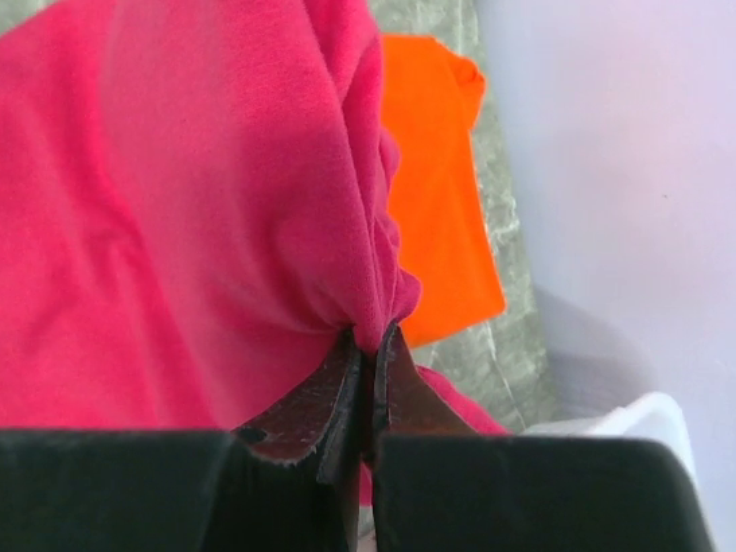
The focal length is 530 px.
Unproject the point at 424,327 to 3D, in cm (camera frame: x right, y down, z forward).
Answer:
(3.7, 3.3, 34.0)

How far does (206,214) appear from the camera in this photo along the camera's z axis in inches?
6.23

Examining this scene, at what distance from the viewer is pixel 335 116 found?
0.138 metres

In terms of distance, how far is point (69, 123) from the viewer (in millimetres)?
236

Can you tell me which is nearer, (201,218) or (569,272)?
(201,218)

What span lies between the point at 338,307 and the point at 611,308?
342 mm

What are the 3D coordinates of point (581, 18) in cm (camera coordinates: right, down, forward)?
(15.3, -18.4, 36.7)

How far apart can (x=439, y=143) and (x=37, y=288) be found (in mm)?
243

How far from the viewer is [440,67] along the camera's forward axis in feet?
1.160

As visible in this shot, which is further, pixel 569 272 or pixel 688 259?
pixel 569 272

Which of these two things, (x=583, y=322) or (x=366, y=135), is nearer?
(x=366, y=135)

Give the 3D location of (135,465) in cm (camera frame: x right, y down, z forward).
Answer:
(-1.4, 1.2, 3.3)

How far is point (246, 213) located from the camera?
146 millimetres

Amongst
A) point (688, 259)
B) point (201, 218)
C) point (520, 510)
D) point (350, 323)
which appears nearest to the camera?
point (520, 510)

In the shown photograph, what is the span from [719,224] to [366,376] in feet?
1.056

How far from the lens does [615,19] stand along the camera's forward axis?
348 mm

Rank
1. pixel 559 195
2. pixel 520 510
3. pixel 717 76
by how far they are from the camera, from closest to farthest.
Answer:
pixel 520 510 → pixel 717 76 → pixel 559 195

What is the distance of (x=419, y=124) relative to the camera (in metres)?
0.342

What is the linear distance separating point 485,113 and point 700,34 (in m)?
0.150

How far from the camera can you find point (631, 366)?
0.414m

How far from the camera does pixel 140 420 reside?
234mm

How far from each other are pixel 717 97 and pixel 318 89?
0.291 metres

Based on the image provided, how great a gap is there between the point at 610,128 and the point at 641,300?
0.429ft
